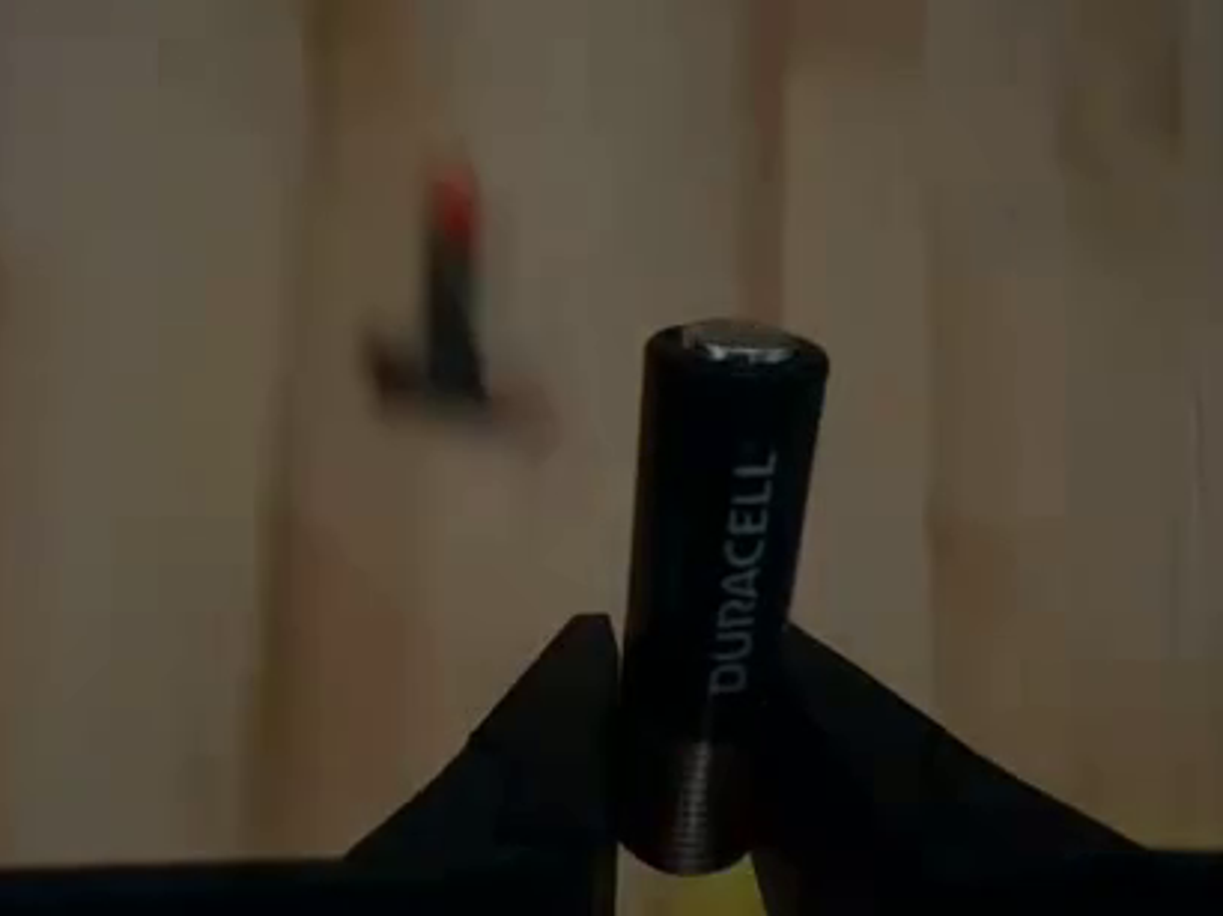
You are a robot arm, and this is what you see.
Q: the black-and-copper battery how wide
[mm]
A: 13 millimetres
